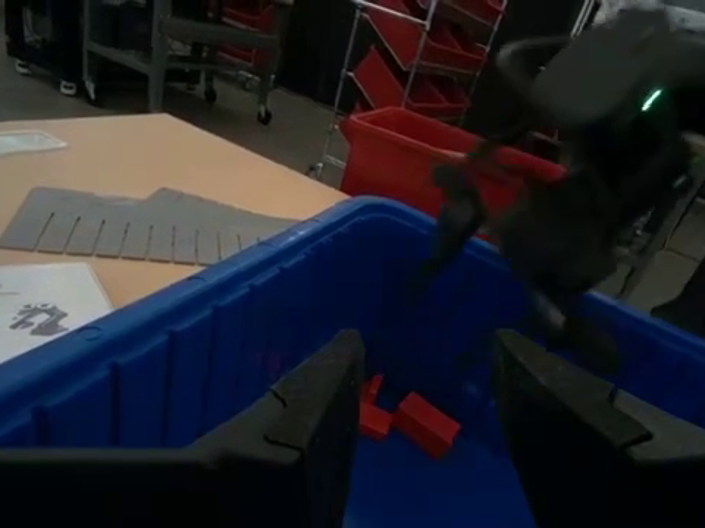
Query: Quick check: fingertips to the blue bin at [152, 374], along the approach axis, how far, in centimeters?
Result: 9.8
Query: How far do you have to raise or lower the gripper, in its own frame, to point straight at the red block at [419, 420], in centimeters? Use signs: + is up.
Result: -23.9
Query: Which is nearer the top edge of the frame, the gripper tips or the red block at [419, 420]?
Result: The gripper tips.
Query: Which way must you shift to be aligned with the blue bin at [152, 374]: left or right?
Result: left
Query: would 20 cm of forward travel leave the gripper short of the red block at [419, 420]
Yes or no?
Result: Yes.
